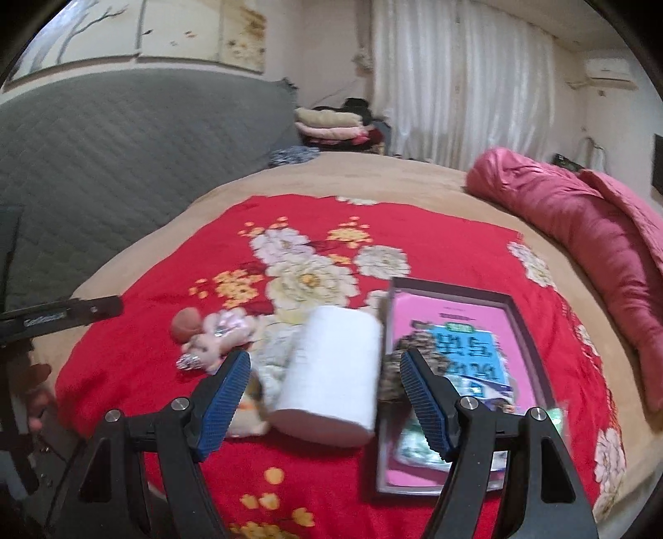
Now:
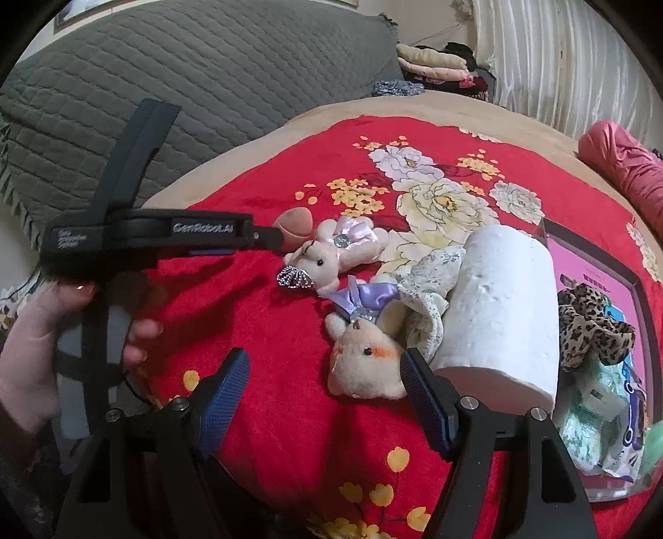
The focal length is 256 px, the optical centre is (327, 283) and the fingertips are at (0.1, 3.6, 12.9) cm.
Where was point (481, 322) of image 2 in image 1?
[294, 381]
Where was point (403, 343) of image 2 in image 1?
[260, 399]
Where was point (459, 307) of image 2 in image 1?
[286, 372]
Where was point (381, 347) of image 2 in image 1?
[243, 403]
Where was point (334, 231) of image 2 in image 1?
[215, 324]
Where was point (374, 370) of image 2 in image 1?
[241, 418]
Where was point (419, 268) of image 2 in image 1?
[262, 348]
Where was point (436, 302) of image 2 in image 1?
[269, 371]
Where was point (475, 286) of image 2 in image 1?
[295, 357]
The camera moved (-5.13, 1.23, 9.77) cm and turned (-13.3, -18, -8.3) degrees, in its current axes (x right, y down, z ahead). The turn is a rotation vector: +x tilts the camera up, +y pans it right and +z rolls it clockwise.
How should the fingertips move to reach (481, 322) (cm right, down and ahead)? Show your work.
Same point in image 1: (294, 381)
Lens distortion: too large to triangulate
Depth ≈ 11.6 cm
Right of the camera ≈ 8.1 cm
Down from the camera ≈ 2.1 cm
Offset = (right, down, depth) - fingertips = (8.1, 2.1, 11.6) - (0.1, 3.6, 12.9) = (8.0, -1.5, -1.3) cm
Would the fingertips close on that exact spot? no
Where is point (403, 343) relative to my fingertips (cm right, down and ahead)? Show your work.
Same point in image 1: (260, 399)
Lens distortion: too large to triangulate
Depth ≈ 16.1 cm
Right of the camera ≈ 5.1 cm
Down from the camera ≈ 4.0 cm
Offset = (right, down, depth) - fingertips = (5.1, 4.0, 16.1) - (0.1, 3.6, 12.9) = (5.0, 0.4, 3.2) cm
Would the fingertips close on that exact spot? no
